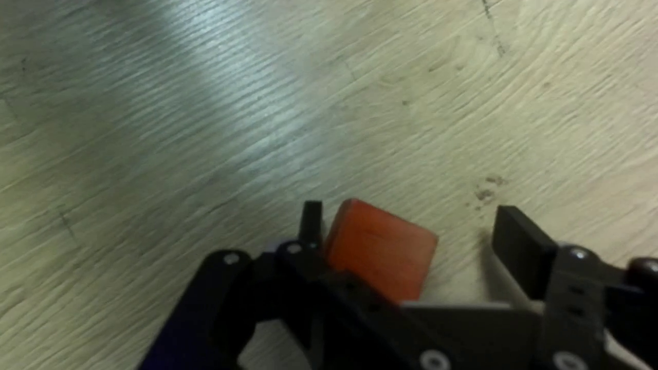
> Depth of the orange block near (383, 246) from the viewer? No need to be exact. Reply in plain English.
Approximately 164 mm.
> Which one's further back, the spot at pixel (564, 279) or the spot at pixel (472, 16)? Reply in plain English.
Looks like the spot at pixel (472, 16).
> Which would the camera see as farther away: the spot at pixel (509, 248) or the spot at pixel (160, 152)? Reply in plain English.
That's the spot at pixel (160, 152).
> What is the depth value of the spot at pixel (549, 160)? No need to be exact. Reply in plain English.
210 mm, roughly.
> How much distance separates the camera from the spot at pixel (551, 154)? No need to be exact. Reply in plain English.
Depth: 210 mm.
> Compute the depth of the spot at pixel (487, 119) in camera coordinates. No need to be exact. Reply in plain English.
Estimated at 209 mm.
